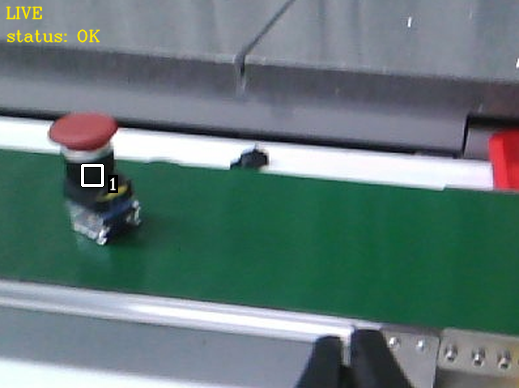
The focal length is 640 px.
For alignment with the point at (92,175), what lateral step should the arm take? Left: 6.3 inches.
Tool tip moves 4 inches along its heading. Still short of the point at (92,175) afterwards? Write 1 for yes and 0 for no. 1
